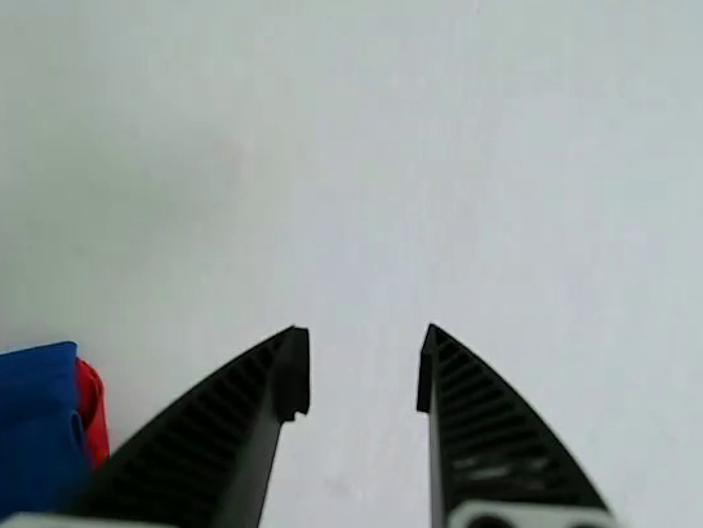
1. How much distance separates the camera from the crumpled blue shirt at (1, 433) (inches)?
9 in
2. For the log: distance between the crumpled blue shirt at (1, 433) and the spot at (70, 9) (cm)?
19 cm
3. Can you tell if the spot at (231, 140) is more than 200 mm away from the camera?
yes
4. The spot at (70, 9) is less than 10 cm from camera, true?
no
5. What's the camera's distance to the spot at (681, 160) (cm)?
27 cm
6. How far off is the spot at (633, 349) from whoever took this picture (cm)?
26 cm
